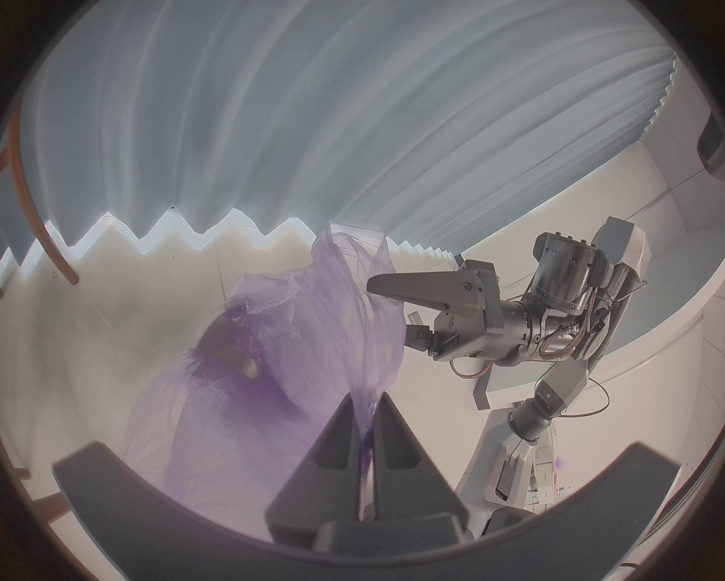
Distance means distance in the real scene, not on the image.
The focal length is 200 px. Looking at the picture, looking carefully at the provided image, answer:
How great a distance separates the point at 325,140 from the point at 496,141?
2.039 ft

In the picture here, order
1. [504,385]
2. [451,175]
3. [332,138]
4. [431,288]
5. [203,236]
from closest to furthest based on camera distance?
1. [431,288]
2. [332,138]
3. [203,236]
4. [451,175]
5. [504,385]

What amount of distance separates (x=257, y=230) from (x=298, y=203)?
0.553 ft

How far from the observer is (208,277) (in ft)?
1.426

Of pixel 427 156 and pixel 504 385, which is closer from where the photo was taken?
pixel 427 156

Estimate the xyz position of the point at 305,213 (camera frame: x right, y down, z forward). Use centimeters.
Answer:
(-20.2, -27.3, 65.0)

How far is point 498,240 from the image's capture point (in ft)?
5.501

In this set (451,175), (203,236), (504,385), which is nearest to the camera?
(203,236)

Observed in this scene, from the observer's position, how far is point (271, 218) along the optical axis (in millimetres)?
519

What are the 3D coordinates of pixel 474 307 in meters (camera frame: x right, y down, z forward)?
(0.072, 0.011, 0.116)

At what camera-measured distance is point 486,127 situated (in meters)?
0.434

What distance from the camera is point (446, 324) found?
0.174 m

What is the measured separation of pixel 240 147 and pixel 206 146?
104 millimetres

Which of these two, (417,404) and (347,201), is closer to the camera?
(347,201)

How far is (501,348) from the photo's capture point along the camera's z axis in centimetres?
14.4

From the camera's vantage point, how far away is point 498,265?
1.737 meters

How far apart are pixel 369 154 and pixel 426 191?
0.351 m

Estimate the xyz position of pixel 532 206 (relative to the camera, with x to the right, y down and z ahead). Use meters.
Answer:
(1.513, -0.745, 1.307)

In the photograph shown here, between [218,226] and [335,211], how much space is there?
38.2cm

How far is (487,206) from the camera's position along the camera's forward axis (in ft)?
3.360

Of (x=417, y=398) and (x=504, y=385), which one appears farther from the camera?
(x=504, y=385)

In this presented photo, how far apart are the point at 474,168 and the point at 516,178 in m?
0.430

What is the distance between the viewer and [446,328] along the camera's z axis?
0.567ft
